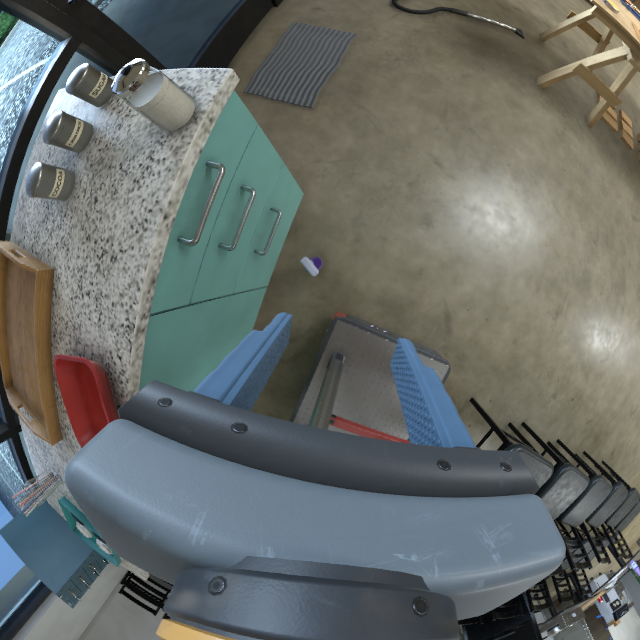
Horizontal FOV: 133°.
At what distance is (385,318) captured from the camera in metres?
1.217

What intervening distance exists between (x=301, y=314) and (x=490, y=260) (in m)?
0.934

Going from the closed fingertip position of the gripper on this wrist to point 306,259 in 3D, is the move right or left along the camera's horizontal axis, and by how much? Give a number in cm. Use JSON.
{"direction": "left", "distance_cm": 6.4}

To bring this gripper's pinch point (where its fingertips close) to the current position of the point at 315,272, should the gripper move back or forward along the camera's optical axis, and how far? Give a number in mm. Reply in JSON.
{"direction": "forward", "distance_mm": 743}

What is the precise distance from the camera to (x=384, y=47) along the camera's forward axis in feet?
3.092

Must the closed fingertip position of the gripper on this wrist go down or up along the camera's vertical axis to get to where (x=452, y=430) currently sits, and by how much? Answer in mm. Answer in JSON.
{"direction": "down", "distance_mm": 30}

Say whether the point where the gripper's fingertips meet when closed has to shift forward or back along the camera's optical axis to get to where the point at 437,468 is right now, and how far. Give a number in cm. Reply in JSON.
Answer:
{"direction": "back", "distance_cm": 14.2}

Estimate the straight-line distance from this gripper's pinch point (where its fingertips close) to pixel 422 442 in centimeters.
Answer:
10.9

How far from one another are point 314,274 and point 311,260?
0.095 m

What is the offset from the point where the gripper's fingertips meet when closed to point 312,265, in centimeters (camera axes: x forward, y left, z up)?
(74.2, 4.3, 20.5)

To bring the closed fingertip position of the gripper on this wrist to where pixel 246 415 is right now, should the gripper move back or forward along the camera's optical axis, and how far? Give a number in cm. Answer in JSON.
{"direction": "back", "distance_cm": 13.3}

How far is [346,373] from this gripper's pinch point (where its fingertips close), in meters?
0.902

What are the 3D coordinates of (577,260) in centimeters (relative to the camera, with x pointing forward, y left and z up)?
(103.5, -142.7, 33.0)

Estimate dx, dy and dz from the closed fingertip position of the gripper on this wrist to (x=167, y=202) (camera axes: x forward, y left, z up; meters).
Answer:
(0.117, 0.232, 0.181)

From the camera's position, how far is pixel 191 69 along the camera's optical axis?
0.912 feet

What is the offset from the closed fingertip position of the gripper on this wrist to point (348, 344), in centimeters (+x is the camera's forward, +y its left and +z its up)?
(85.3, -9.3, -7.9)

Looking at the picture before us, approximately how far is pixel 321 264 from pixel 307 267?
186 millimetres

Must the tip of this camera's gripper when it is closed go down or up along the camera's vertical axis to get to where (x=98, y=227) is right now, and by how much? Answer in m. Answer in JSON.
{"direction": "up", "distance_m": 0.171}

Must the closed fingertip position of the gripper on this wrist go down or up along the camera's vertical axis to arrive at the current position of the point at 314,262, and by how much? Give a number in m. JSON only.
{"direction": "up", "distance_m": 0.232}

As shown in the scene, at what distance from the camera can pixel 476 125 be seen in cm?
98.6
